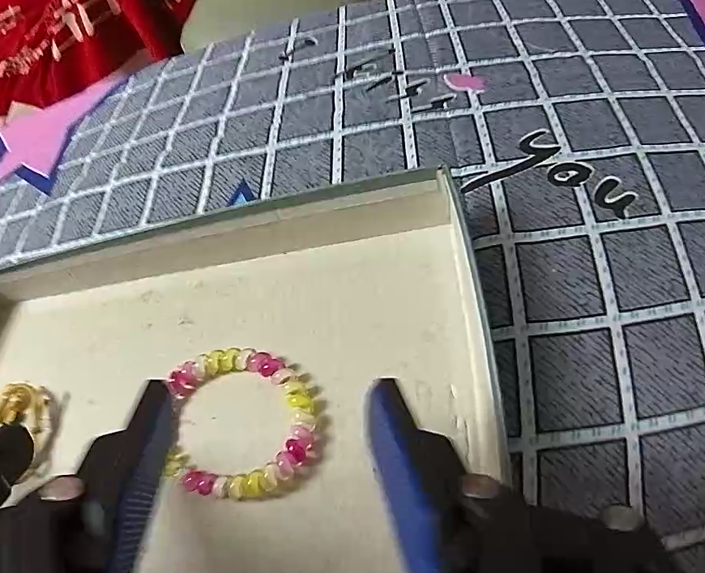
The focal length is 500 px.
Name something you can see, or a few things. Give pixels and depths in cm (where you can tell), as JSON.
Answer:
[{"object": "tabletop", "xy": [688, 364], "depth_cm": 15.6}, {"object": "beaded bracelet", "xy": [250, 425]}]

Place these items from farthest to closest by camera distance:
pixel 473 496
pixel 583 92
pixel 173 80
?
1. pixel 173 80
2. pixel 583 92
3. pixel 473 496

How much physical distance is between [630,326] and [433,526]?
13.5cm

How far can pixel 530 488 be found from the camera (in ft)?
0.50

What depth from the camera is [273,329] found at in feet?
0.68

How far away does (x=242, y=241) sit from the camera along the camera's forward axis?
0.719 feet

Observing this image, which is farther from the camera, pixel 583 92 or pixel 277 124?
pixel 277 124

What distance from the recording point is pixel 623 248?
0.19m

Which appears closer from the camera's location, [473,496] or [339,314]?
[473,496]

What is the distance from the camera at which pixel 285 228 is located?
213 mm

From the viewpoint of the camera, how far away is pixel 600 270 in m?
0.19

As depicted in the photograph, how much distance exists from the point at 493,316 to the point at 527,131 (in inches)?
4.10

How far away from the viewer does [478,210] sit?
0.706ft

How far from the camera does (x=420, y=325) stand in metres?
0.19

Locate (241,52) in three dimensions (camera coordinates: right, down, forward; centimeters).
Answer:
(-8.1, -18.2, 35.1)

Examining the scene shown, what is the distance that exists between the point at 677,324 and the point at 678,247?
36 mm

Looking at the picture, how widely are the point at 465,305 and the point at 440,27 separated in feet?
0.68

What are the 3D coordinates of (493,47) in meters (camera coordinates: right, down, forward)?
(0.092, -0.144, 0.274)
